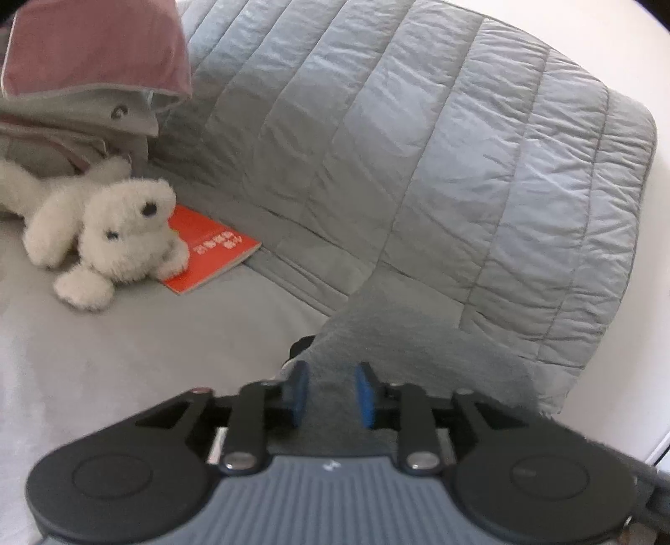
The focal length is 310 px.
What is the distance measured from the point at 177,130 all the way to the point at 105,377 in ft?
1.81

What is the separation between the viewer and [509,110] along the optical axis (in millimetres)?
373

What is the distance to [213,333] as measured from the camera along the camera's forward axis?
11.57 inches

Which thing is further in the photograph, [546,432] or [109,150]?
[109,150]

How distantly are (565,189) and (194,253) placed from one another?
54.3 cm

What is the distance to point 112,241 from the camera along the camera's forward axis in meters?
0.27

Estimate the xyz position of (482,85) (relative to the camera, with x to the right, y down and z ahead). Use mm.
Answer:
(247, -341, 382)

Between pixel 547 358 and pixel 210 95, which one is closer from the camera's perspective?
pixel 547 358

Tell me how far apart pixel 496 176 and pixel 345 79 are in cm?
29.6

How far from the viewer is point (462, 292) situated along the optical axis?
1.384 ft

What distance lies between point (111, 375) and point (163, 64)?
1.320 feet

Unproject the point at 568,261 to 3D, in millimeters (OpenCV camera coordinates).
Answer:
(347, -49, 358)

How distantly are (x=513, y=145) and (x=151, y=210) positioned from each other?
494 mm

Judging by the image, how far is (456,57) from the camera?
1.271 feet

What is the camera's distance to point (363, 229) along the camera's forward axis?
0.45 meters

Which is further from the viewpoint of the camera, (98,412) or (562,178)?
(562,178)

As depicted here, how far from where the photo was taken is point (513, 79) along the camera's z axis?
361 mm

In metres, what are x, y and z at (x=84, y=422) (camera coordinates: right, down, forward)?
(-0.170, 0.088, 0.152)

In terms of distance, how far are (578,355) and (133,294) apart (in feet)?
2.00

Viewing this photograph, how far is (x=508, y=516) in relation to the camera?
3.9 centimetres

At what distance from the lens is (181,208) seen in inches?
18.78

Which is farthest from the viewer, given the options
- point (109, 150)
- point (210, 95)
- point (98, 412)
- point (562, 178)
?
point (210, 95)

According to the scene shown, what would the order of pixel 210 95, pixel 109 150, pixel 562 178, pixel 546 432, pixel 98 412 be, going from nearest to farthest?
pixel 546 432 < pixel 98 412 < pixel 562 178 < pixel 109 150 < pixel 210 95
